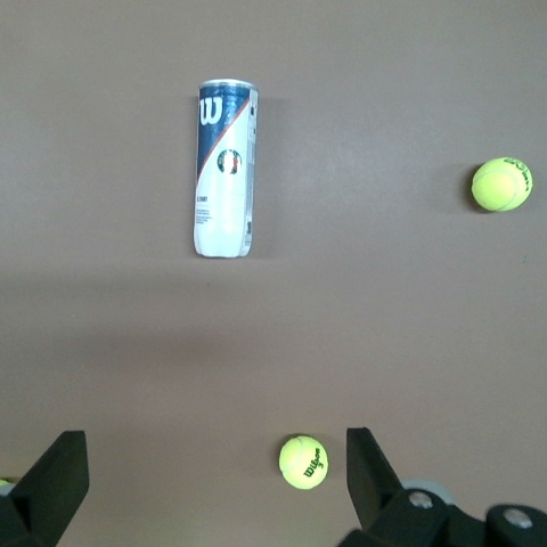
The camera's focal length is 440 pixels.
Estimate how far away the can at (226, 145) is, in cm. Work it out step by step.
True size: about 21.0 cm
Opposite edges: (222, 257), (229, 78)
Size in the image = sqrt((229 - 222)^2 + (257 - 78)^2) = 179 px
Distance = focal length * true size / size in the image = 440 * 21.0 / 179 = 51.6 cm
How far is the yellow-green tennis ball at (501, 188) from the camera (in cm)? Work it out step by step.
True size: about 6.5 cm
Opposite edges: (501, 157), (501, 211)
Size in the image = 211 - 157 = 54 px
Distance = focal length * true size / size in the image = 440 * 6.5 / 54 = 53.0 cm
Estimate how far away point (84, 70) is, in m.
0.585
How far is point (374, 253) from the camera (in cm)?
60.4
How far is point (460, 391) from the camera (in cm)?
62.6
